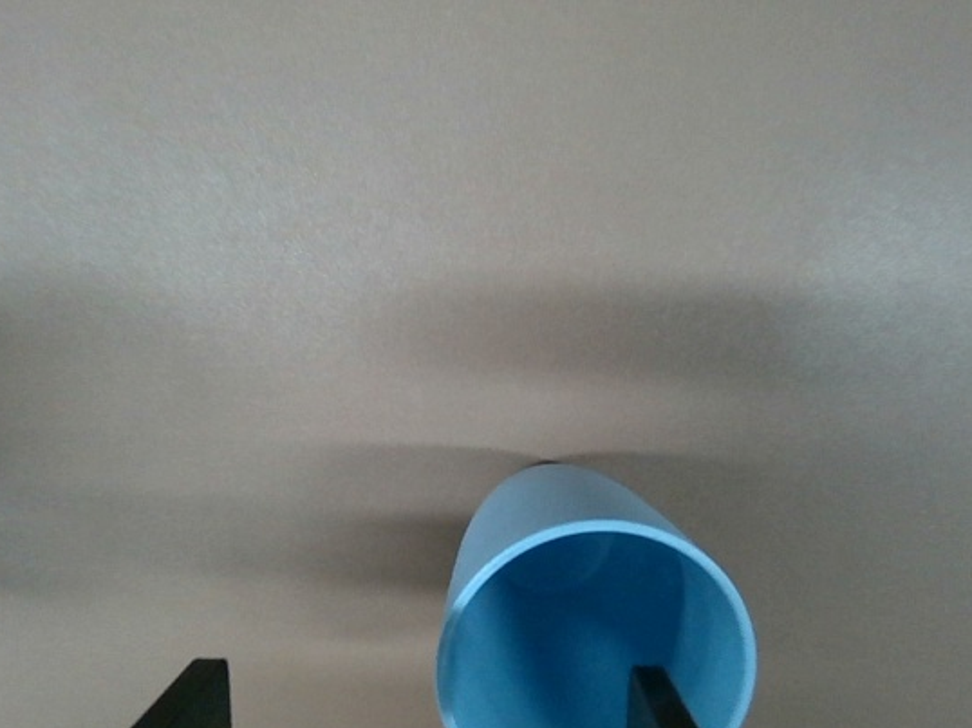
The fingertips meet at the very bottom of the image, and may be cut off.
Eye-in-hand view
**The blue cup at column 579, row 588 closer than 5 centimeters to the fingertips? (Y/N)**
N

